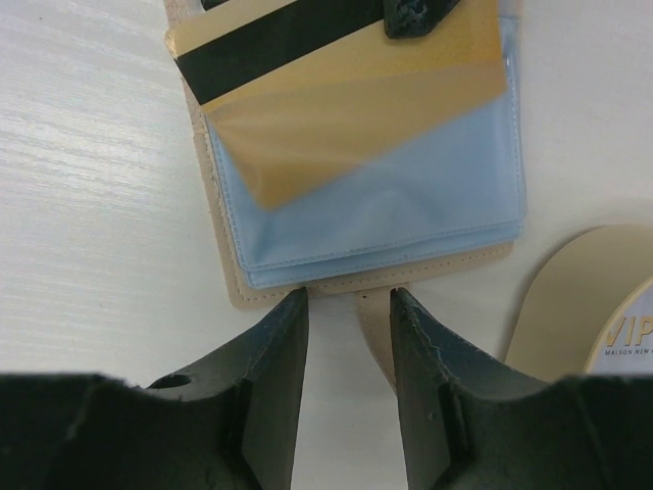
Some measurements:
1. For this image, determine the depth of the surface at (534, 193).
0.154m
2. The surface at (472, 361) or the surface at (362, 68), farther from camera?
the surface at (362, 68)
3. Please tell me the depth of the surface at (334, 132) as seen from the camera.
0.123m
